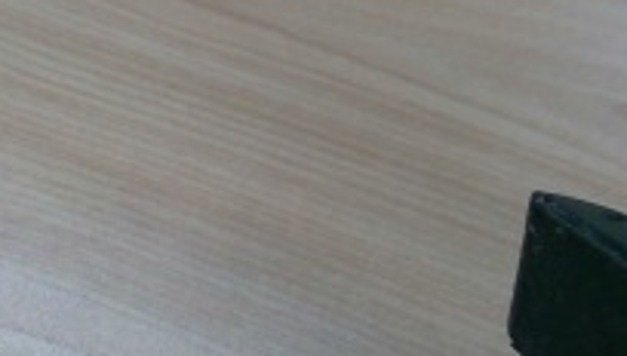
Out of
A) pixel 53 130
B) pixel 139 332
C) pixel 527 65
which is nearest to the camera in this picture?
pixel 139 332

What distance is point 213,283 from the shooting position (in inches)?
5.62

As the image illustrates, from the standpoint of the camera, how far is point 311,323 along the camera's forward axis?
141mm

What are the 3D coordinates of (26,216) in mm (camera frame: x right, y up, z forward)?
(-66, -9, 145)

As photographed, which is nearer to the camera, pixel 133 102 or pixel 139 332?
pixel 139 332

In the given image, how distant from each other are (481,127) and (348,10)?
48 millimetres

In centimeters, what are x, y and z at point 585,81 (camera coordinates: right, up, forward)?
(6.6, 2.4, 18.1)

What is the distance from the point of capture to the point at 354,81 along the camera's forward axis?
0.174 metres

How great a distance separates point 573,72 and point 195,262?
10.7 centimetres

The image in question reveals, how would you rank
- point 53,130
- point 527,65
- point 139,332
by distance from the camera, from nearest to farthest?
point 139,332 < point 53,130 < point 527,65

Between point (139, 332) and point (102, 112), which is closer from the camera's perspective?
point (139, 332)

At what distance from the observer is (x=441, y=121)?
170 mm

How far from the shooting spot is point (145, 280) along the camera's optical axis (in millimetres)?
141

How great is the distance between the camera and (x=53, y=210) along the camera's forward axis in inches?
5.79

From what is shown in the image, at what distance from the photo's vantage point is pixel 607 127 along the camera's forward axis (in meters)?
0.174

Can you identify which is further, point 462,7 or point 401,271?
point 462,7

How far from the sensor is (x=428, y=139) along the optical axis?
0.167 m

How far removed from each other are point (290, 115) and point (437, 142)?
0.036m

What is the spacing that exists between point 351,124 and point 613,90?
0.216 ft

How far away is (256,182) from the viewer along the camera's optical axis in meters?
0.156

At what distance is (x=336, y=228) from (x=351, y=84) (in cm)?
4.1

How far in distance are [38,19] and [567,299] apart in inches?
5.85

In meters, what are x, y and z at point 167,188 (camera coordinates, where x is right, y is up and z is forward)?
(-0.034, -0.003, 0.153)
